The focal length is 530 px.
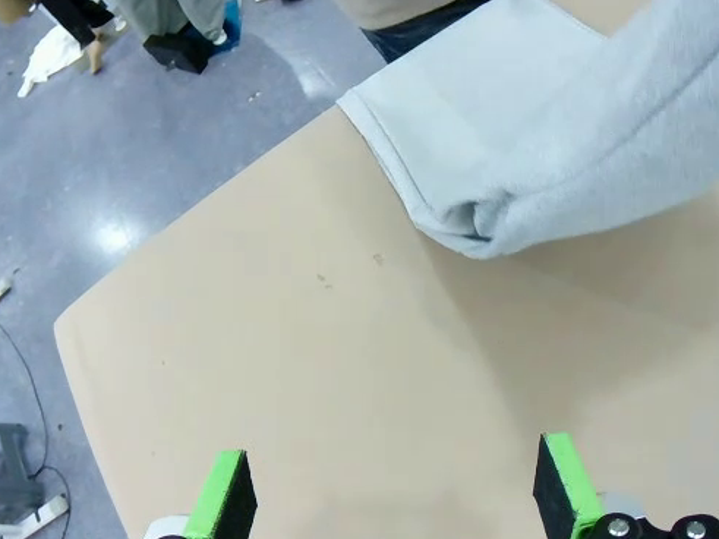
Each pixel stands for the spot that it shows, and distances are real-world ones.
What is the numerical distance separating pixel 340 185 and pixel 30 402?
1693 millimetres

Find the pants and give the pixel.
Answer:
(573, 129)

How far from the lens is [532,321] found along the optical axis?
44.2 centimetres

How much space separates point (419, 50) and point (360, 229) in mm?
230

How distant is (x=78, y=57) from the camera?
7.272 ft

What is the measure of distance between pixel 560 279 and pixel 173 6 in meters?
2.019

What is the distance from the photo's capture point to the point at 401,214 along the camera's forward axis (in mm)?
509

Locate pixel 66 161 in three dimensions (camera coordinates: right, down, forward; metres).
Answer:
(-1.235, -0.464, 1.979)

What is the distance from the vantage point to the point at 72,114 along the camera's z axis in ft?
6.824

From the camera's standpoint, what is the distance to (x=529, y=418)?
0.415m

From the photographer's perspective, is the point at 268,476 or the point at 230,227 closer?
the point at 268,476

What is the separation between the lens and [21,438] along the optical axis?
158.4 cm

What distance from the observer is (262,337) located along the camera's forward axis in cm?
50.4

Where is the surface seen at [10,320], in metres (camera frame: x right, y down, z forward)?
(-1.378, 0.194, 1.779)

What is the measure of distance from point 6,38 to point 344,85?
252.5 cm

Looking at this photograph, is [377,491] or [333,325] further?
[333,325]

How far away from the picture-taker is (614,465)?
15.02 inches

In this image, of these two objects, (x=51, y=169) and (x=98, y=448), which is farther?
(x=51, y=169)
